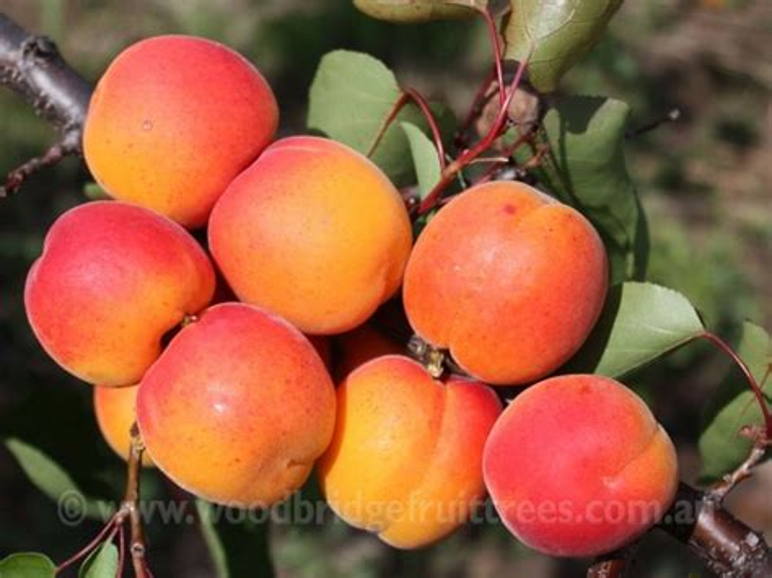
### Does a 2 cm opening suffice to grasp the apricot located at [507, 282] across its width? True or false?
False

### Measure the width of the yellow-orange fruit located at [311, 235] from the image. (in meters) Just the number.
0.047

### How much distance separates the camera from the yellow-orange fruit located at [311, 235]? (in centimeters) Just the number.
39.7

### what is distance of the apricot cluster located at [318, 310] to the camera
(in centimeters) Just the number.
40.2

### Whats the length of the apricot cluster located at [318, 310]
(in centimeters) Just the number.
15.7

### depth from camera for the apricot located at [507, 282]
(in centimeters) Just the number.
39.3

